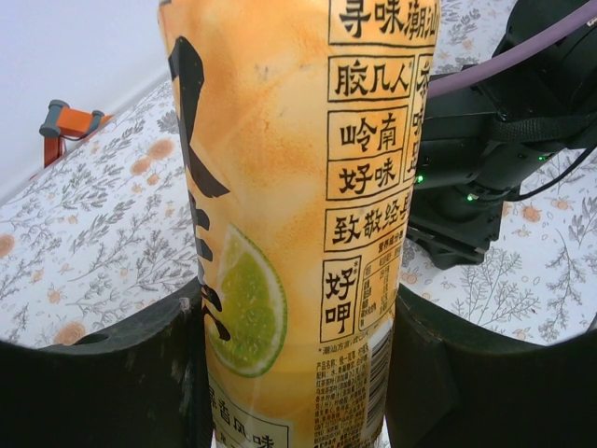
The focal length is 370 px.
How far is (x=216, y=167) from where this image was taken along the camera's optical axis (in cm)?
7.0

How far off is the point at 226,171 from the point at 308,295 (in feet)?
0.096

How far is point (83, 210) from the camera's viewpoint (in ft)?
1.738

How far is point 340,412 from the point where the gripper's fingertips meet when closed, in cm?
6.7

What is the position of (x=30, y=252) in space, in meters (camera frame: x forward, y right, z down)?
(0.506, -0.371, 0.039)

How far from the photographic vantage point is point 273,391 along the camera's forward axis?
0.084 meters

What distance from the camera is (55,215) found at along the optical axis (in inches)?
20.98

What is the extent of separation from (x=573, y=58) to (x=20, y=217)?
66.2 cm

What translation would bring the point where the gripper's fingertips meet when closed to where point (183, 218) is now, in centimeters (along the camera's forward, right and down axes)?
(34.6, -15.3, -2.7)

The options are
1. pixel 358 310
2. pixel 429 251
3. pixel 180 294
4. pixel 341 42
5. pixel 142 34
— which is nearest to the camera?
pixel 341 42

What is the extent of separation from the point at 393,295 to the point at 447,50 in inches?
24.21

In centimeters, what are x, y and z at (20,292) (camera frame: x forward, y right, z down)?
(47.6, -36.1, 8.9)

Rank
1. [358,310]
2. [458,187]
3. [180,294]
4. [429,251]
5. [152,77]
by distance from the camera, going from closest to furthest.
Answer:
[358,310] < [180,294] < [458,187] < [429,251] < [152,77]

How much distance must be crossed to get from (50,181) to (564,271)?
708 mm

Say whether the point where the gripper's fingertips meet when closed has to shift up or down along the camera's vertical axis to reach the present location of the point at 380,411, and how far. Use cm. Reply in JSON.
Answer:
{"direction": "down", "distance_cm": 3.3}

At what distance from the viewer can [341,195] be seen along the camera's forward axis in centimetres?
6.8

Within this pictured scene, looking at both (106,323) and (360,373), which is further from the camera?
(106,323)

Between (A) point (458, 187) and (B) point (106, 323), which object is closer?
(A) point (458, 187)

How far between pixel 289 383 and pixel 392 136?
0.057 m

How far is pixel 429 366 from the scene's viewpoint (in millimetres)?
72

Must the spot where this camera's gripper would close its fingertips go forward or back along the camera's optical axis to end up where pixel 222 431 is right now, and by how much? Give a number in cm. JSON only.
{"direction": "back", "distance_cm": 4.8}

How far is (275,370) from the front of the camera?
0.266 ft

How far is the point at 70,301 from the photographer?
45.8 cm

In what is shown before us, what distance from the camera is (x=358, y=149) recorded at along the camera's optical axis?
6.6cm

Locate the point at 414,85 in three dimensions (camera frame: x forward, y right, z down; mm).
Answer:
(69, 23, -26)

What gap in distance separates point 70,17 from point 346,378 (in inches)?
25.95

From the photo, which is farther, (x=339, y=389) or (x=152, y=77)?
(x=152, y=77)
